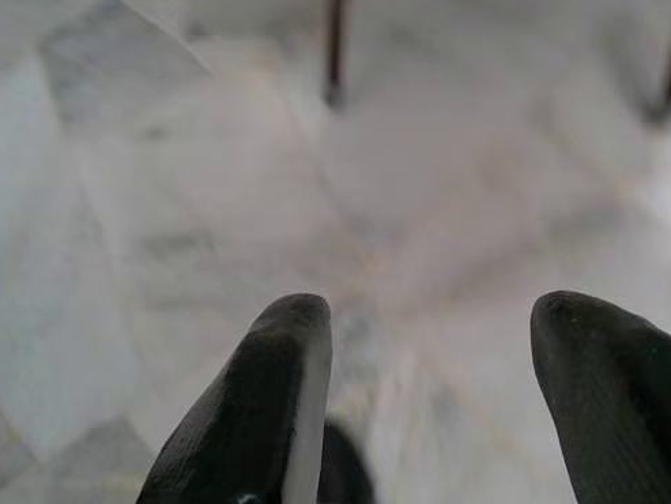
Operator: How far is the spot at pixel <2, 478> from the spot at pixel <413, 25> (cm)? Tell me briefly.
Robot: approx 84.7 cm
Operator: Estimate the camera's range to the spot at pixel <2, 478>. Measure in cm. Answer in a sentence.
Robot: It's about 72.4 cm away.
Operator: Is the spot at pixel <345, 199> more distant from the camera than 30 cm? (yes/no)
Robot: Yes.
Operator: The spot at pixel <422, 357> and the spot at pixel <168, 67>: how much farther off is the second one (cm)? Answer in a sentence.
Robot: The spot at pixel <168, 67> sits 18.7 cm further back.
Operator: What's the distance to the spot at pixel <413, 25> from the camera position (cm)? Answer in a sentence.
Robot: It's about 83.3 cm away.
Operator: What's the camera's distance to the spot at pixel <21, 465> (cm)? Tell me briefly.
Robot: Estimated at 72.2 cm.
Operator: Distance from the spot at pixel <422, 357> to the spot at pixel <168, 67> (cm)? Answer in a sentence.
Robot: It's about 56.2 cm.
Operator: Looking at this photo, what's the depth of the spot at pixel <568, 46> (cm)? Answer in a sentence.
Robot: Its depth is about 80.6 cm.
